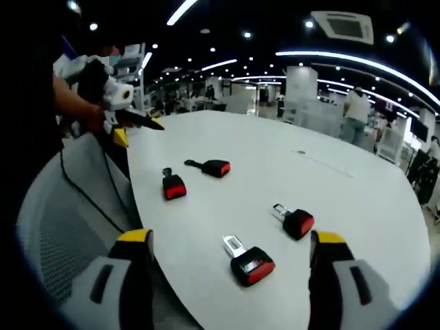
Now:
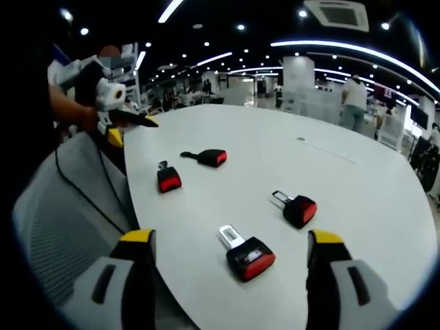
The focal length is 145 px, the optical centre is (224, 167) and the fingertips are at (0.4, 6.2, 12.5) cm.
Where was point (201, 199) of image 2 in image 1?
[205, 208]
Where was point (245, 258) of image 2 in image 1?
[248, 265]
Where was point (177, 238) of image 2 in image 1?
[182, 245]
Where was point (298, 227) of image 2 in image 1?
[296, 239]
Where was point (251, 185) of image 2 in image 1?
[253, 197]
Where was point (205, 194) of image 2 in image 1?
[209, 204]
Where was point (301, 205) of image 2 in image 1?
[299, 218]
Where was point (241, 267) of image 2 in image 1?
[244, 274]
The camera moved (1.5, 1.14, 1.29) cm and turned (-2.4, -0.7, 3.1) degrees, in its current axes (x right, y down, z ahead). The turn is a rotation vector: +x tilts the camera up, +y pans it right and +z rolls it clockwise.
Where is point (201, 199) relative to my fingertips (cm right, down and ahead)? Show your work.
Match in image 1: (205, 208)
Lens distortion: small
Without the rotation = (205, 208) rotated by (2.4, 0.7, -3.1) degrees = (209, 202)
Shift in x = 209 - 201 = 8 px, too small to triangulate
Depth ≈ 27.9 cm
Right of the camera = (x - centre x) * depth / focal length = (201 - 224) * 27.9 / 145 = -4.4 cm
Down from the camera = (y - centre y) * depth / focal length = (199 - 167) * 27.9 / 145 = 6.2 cm
From the fingertips = (right, down, depth) - fingertips = (-4.4, 6.2, 27.9) - (0.4, 6.2, 12.5) = (-4.8, 0.0, 15.4) cm
If I closed now, would that point be between the fingertips? no
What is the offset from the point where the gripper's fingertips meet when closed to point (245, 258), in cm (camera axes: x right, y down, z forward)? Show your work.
Match in image 1: (248, 265)
Lens distortion: too large to triangulate
Depth ≈ 14.5 cm
Right of the camera ≈ 2.5 cm
Down from the camera ≈ 10.7 cm
From the fingertips = (right, down, depth) - fingertips = (2.5, 10.7, 14.5) - (0.4, 6.2, 12.5) = (2.1, 4.5, 2.0) cm
If I closed now, would that point be between the fingertips? no
